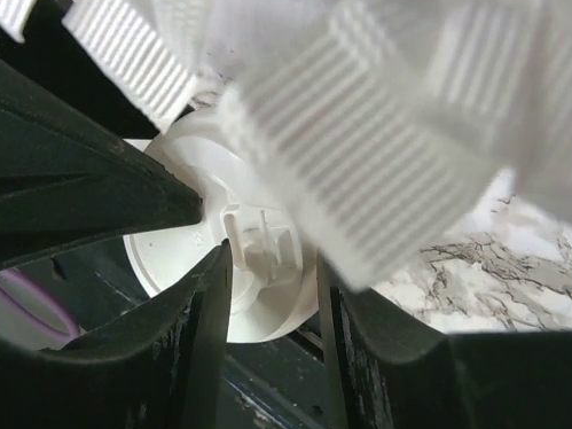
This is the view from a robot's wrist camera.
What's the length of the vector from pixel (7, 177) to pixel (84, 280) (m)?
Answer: 0.258 m
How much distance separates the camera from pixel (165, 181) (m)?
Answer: 0.147 m
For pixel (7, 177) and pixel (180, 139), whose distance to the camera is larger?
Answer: pixel (180, 139)
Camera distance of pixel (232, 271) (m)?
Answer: 0.147 m
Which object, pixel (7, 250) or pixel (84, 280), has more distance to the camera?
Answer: pixel (84, 280)
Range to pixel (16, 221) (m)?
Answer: 0.142 m
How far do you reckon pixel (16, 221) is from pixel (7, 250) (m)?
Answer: 0.009 m
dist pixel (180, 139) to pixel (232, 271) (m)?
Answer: 0.051 m
